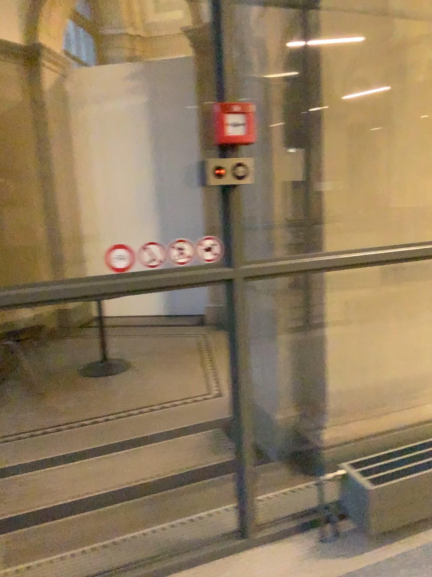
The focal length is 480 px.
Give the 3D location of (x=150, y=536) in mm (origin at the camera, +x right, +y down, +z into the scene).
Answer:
(-274, 1083, 2037)

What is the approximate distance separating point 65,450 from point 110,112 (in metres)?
1.62

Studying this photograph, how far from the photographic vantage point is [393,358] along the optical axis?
268 cm

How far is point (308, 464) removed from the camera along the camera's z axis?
2455mm

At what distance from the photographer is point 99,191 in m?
1.60

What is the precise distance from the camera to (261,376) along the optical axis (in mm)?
2246

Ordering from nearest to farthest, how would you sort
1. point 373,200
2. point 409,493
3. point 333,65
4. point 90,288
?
1. point 90,288
2. point 409,493
3. point 333,65
4. point 373,200

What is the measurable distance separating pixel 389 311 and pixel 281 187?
36.0 inches

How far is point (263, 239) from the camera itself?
98.3 inches

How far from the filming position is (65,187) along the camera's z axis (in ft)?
5.12

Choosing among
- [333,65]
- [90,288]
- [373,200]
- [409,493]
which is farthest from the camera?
[373,200]

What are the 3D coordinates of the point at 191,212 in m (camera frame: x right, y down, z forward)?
(-0.09, -0.25, 1.73)

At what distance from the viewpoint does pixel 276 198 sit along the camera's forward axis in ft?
8.14

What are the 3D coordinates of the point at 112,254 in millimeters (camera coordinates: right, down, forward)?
(-351, -94, 1634)

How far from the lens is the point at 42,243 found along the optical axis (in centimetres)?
155

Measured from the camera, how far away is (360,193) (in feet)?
8.06

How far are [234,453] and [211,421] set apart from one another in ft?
0.55

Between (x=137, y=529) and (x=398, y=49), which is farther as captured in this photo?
(x=398, y=49)

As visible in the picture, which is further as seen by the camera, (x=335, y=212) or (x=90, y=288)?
(x=335, y=212)

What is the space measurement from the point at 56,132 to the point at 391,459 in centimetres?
182

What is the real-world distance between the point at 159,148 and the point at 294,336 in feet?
4.22

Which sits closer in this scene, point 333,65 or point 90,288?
point 90,288

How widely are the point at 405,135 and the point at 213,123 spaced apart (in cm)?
132
